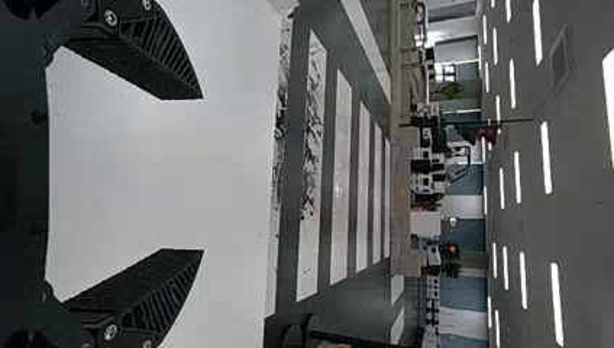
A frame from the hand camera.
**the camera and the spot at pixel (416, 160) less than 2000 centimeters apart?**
Yep

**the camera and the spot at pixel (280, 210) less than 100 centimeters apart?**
Nope

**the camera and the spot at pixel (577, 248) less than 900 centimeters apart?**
Yep

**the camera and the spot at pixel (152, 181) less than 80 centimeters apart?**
Yep

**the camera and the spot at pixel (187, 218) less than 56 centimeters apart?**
Yep

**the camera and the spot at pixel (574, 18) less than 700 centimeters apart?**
Yep

